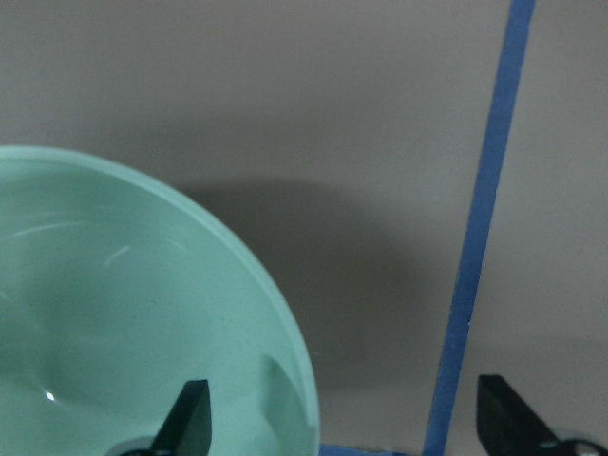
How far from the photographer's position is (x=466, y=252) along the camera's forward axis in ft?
0.609

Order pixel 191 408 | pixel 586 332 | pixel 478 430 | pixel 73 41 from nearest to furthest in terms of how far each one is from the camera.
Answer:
pixel 191 408 < pixel 478 430 < pixel 73 41 < pixel 586 332

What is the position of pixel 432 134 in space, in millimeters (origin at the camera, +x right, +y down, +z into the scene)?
(51, -39, 180)

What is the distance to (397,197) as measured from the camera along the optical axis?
0.182m

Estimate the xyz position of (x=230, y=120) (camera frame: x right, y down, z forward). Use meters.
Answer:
(-0.030, -0.044, 0.177)

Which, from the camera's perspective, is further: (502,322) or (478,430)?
(502,322)

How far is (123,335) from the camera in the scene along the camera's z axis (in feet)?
0.583

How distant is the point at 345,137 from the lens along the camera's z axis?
0.586 ft

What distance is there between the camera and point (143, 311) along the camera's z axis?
177 mm

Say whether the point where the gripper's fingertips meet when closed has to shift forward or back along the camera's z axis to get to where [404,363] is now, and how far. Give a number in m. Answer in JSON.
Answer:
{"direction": "forward", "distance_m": 0.031}

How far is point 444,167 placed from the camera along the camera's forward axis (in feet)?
0.595

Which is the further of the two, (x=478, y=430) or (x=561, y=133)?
(x=561, y=133)

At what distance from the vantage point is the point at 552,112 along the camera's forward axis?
0.180 metres

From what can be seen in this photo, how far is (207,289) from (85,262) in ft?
0.158

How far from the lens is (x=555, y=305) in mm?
190

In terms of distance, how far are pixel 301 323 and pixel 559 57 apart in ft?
0.497

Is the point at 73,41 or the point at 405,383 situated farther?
the point at 405,383

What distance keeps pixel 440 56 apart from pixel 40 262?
0.176 meters

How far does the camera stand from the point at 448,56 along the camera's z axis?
0.176 m

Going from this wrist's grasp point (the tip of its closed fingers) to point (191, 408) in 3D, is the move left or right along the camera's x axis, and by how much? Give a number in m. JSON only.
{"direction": "left", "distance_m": 0.045}

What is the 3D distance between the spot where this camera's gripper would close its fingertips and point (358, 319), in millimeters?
35

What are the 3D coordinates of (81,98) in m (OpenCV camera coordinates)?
(-0.089, -0.052, 0.174)

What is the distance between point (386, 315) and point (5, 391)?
155 millimetres

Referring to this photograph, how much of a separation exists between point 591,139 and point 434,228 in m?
0.074

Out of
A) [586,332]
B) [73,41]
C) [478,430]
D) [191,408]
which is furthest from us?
[586,332]

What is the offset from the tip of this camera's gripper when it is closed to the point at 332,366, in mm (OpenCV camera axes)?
(-1, 1, 30)

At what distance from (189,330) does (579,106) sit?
18.3cm
